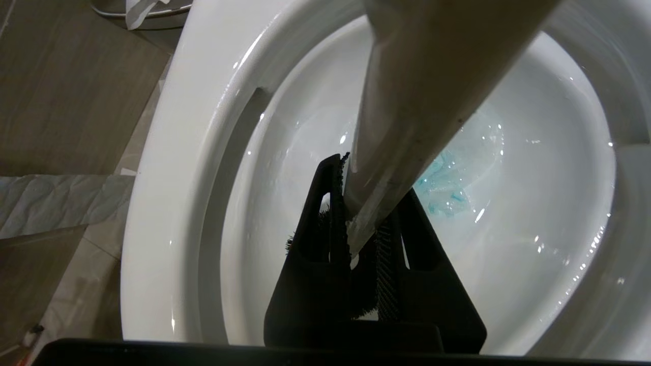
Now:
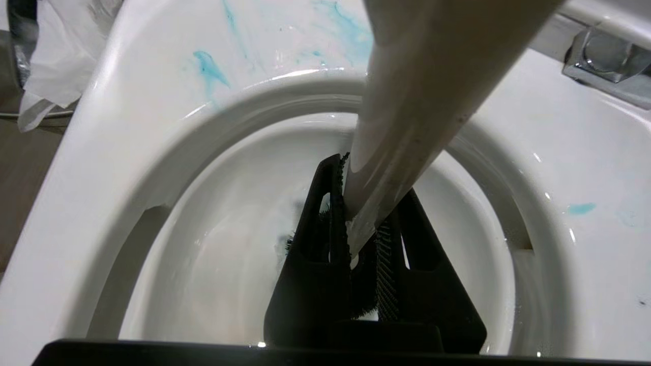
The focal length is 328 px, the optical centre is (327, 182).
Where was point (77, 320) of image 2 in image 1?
[205, 178]
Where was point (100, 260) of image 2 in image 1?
[224, 125]
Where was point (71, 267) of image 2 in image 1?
[200, 129]
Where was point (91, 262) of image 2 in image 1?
[217, 125]
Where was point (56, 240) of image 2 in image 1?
[187, 105]
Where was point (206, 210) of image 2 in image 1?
[301, 102]
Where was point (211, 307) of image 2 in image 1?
[298, 200]
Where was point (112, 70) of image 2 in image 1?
out of view
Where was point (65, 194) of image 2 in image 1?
[193, 62]
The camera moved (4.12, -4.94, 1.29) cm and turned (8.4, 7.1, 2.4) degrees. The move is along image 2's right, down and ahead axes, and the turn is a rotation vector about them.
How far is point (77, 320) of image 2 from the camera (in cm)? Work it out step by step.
Match in image 1: (205, 178)
Lens distortion: small
Corrected for the turn = (205, 178) rotated by (-8.4, -7.1, -2.4) degrees = (156, 234)
Parallax in y = 234 - 320 = -86 px
Pixels from centre = 234 - 182 = 52 px
Depth = (focal length · move down - pixels from centre · move ahead) / parallax = (328 · (-4.94) - 52 · 1.29) / (-86) = (-1620.32 - 67.08) / (-86) = -1687.4 / (-86) = 19.6 cm
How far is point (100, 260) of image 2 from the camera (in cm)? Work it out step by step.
Match in image 1: (224, 125)
Lens distortion: small
Corrected for the turn = (224, 125) rotated by (-8.4, -7.1, -2.4) degrees = (178, 177)
Parallax in y = 177 - 260 = -83 px
Pixels from centre = 177 - 182 = -5 px
Depth = (focal length · move down - pixels from centre · move ahead) / parallax = (328 · (-4.94) - (-5) · 1.29) / (-83) = (-1620.32 - (-6.45)) / (-83) = -1613.87 / (-83) = 19.4 cm
